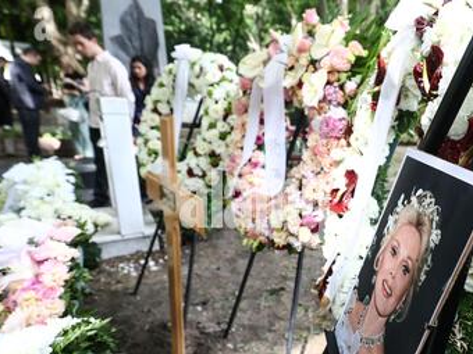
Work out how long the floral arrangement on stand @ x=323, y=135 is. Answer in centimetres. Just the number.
87

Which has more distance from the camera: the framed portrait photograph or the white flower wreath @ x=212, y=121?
white flower wreath

